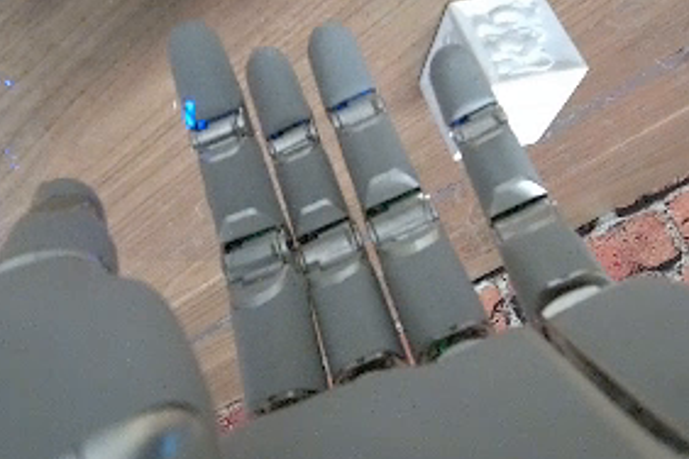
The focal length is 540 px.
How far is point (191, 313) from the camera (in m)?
0.488
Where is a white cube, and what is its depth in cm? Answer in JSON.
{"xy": [509, 52], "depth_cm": 25.6}
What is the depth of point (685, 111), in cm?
46.2
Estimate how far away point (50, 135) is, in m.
0.260
